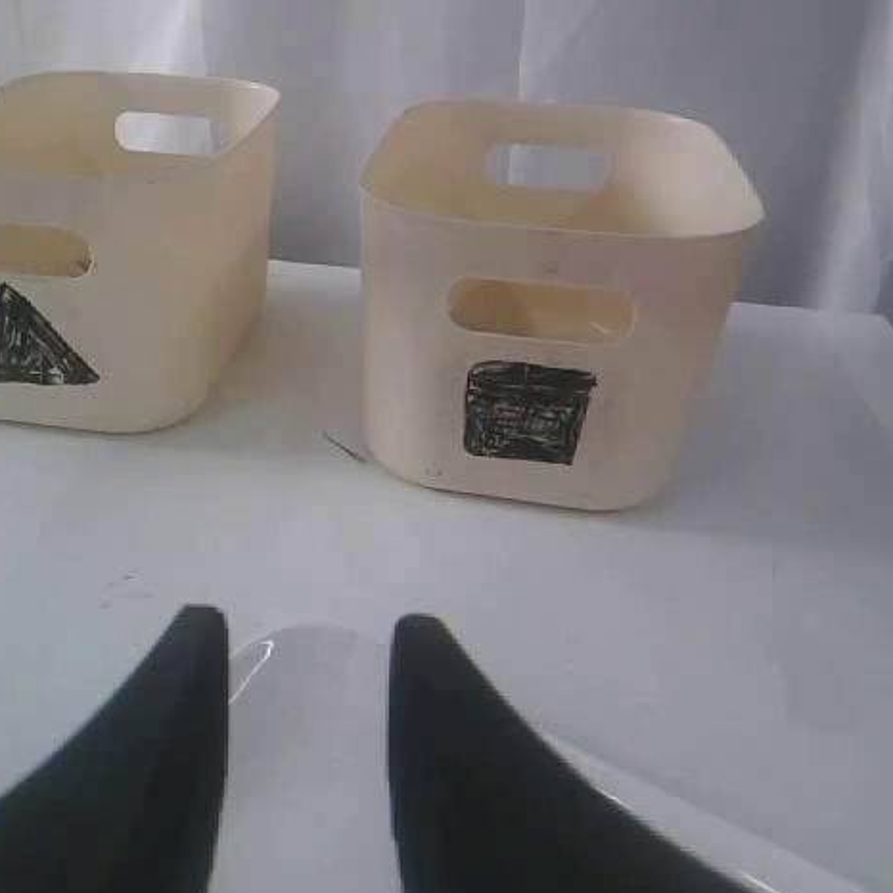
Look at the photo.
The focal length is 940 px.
in gripper frame, up/down to the plate at <303, 767>? I need it in centimetres. Number only. Positive means down.
Answer:
15.8
Estimate the camera's range to the plate at <303, 767>. I need it in centimetres. Number only.
Answer:
33.2
